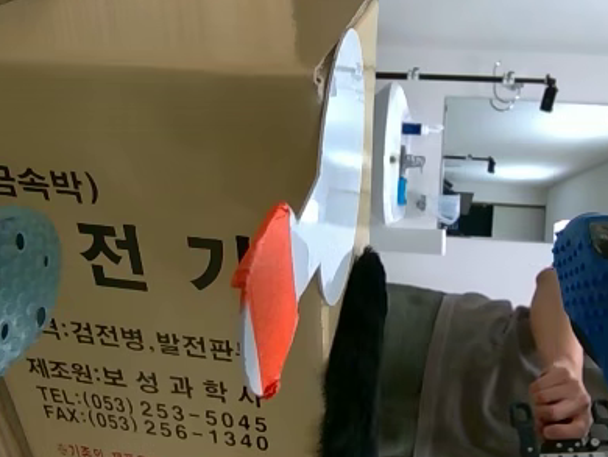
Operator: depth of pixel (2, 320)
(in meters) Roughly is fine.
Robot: 0.10 meters
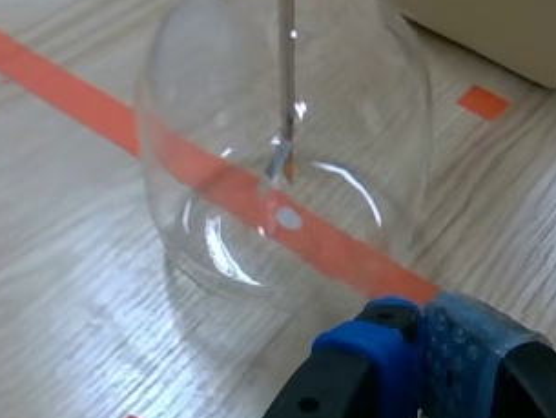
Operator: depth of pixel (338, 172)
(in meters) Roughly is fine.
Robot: 0.21 meters
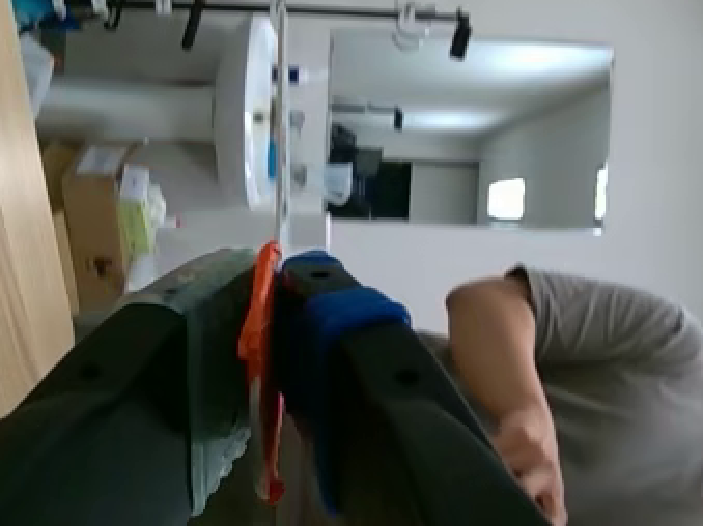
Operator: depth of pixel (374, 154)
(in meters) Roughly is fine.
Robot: 2.60 meters
